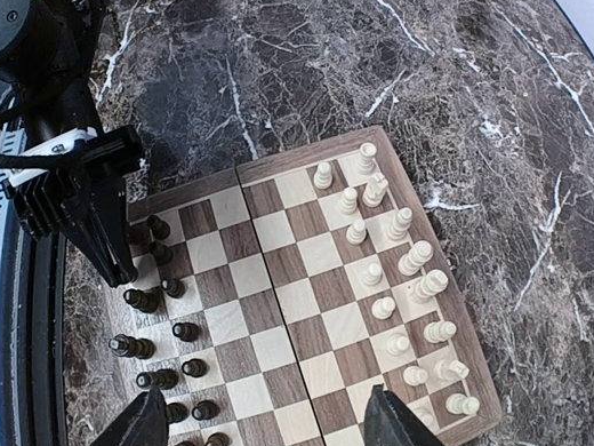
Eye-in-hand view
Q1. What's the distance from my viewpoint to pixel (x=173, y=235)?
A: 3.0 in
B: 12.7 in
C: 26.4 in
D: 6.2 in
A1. B

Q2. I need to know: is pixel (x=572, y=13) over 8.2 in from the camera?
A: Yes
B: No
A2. A

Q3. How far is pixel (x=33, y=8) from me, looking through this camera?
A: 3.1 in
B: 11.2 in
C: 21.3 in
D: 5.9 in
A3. D

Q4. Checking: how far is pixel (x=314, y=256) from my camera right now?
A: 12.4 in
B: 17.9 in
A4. A

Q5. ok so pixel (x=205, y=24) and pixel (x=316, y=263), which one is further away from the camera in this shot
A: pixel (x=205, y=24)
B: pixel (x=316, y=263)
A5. A

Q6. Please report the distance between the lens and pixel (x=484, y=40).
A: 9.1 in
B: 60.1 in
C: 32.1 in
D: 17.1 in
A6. D

